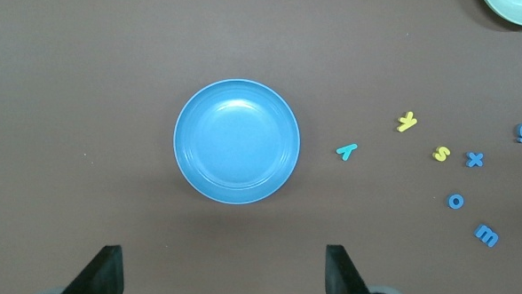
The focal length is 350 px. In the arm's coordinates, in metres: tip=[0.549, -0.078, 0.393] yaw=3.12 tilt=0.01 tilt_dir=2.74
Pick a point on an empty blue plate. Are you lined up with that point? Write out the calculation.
Empty blue plate: at (236, 140)
Going straight down, the gripper lands at: (239, 138)
Error right in the image ≈ -0.005 m
Error up in the image ≈ -0.003 m
Image right, in the arm's axes = (cos(yaw), sin(yaw)) = (cos(3.12), sin(3.12)) = (-1.000, 0.022)
Image up, in the arm's axes = (-sin(yaw), cos(yaw)) = (-0.022, -1.000)
Move = error right * image right + error up * image up = -0.005 * (-1.000, 0.022) + (-0.003) * (-0.022, -1.000) = (0.005, 0.003) m
Target = tip + move = (0.549, -0.078) + (0.005, 0.003) = (0.554, -0.075) m
Distance to move = sqrt(0.005^2 + 0.003^2) = 0.006 m
Lined up (within 0.02 m)? 0.006 < 0.02, so yes
